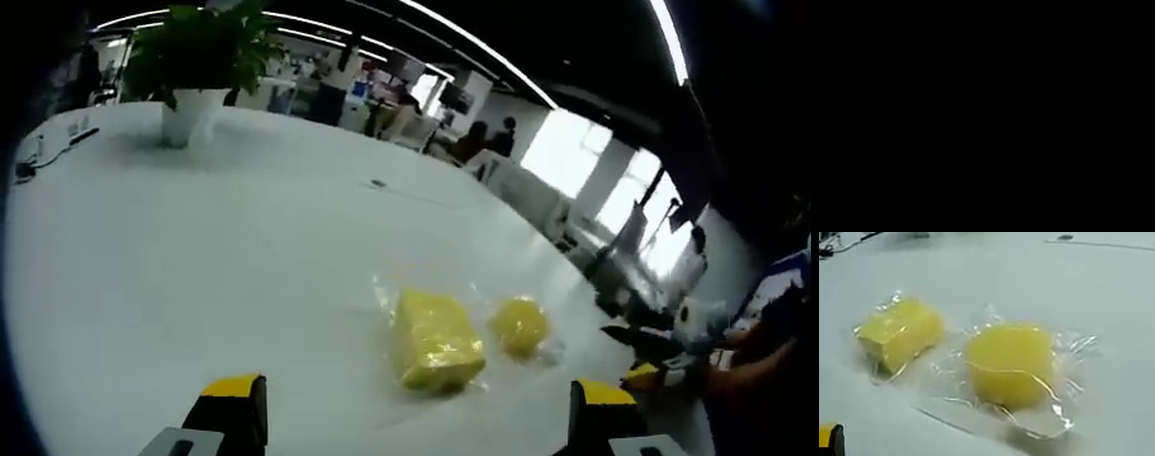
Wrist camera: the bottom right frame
From the camera's point of view, is the rectangular block at (901, 331) or the rounder block at (1009, 363) farther away?
The rectangular block.
the rounder block at (1009, 363), width
7.6 cm.
